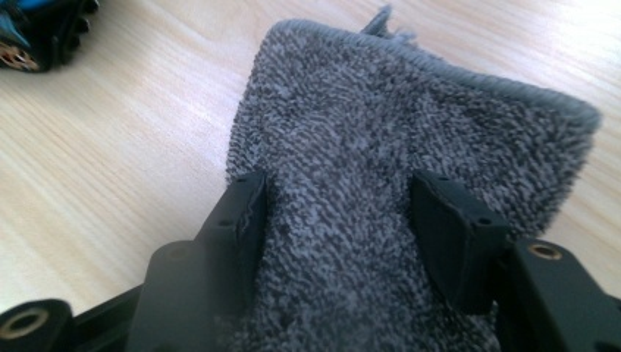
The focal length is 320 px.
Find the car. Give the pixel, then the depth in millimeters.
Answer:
(34,28), 123 millimeters

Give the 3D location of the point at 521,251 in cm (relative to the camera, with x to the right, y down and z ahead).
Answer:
(4.2, 1.5, 6.3)

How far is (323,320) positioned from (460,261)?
3.6 cm

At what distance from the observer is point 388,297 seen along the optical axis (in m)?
0.085

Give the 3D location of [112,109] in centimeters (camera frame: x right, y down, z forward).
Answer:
(-8.1, -2.7, 13.0)

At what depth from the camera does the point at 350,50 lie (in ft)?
0.382

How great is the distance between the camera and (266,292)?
83 mm

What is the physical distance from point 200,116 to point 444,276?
0.105m

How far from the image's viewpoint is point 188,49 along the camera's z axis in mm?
141

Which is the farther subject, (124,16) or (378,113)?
(124,16)

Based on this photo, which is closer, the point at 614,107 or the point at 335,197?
the point at 335,197

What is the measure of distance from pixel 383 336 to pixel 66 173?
12.5 centimetres

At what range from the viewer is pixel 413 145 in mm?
101

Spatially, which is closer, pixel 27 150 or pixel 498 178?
pixel 498 178

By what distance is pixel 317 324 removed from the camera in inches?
3.18

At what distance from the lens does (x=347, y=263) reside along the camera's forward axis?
0.285ft

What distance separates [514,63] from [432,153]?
8.2 cm

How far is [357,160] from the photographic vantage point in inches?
3.92
